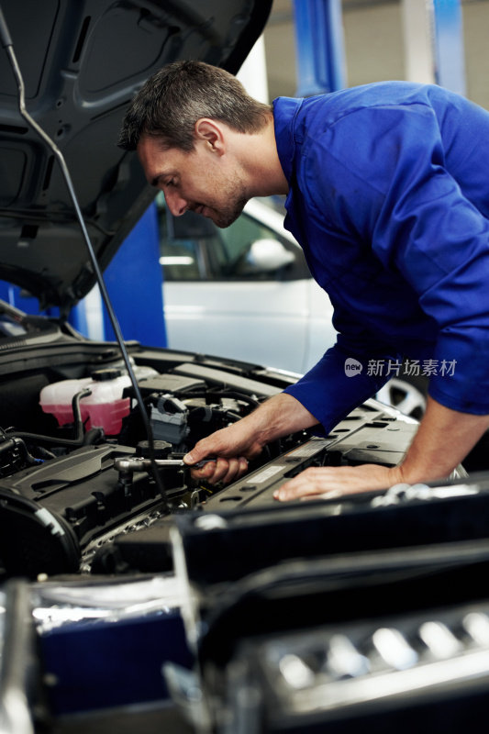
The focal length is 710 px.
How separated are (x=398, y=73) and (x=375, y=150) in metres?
9.28

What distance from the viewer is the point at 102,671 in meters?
0.76

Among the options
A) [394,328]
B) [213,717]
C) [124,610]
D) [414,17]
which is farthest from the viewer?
[414,17]

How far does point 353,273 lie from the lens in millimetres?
1448

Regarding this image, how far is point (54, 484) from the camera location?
1.33 metres

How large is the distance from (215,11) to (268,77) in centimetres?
868

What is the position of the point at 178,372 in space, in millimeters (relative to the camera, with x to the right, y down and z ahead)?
(-205, 16, 2205)

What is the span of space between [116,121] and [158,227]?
213cm

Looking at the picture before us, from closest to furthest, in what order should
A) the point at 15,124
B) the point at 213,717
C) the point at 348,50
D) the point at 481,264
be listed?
the point at 213,717 → the point at 481,264 → the point at 15,124 → the point at 348,50

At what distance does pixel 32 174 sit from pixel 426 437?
4.56 ft

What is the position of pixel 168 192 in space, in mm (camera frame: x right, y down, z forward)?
(-164, -376, 1532)

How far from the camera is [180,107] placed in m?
1.42

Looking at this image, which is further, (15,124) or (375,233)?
(15,124)

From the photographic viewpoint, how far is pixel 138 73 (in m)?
1.95

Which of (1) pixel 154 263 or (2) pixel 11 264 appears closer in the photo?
(2) pixel 11 264

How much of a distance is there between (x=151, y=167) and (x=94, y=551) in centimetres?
79

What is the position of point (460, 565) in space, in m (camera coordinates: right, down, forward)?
(0.22, 0.20, 0.72)

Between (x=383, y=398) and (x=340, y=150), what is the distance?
2500 millimetres

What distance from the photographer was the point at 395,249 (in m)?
1.24

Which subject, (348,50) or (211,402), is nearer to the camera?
(211,402)

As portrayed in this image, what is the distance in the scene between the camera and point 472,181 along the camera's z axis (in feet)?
4.46

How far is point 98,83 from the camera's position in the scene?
6.27 ft

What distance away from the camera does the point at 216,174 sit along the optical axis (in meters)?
1.46
